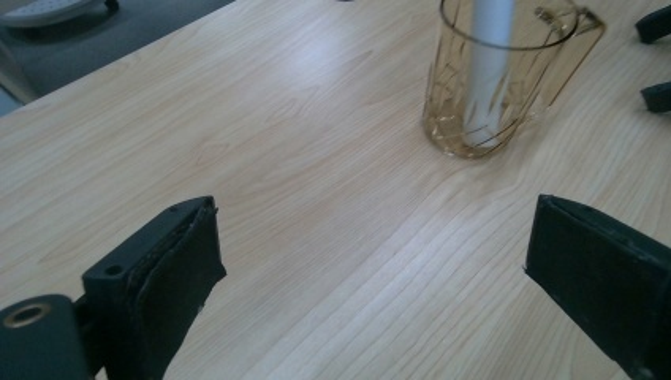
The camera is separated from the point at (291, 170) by 27.2 cm.
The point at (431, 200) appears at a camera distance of 25.0 cm.
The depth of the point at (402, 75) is 32.1 cm.
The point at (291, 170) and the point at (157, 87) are 17.5 cm apart.
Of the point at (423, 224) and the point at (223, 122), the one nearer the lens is the point at (423, 224).
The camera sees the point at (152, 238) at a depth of 6.8 cm.
